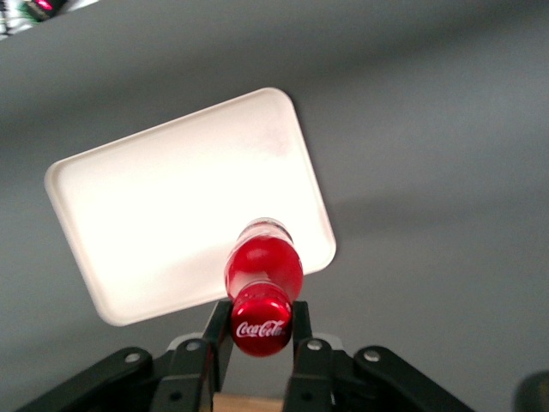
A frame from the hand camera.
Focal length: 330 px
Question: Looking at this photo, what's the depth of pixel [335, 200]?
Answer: It's 46.7 cm away.

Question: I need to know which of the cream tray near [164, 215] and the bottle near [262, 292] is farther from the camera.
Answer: Farther: the cream tray

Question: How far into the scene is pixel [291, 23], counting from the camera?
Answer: Estimated at 43.2 cm.

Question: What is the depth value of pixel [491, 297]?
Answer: Looks like 48.0 cm.

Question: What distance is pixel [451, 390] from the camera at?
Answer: About 50.7 cm from the camera.

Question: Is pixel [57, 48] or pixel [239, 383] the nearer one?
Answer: It looks like pixel [57, 48] is nearer.

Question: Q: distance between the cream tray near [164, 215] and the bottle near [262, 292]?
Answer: They're about 37.8 cm apart.

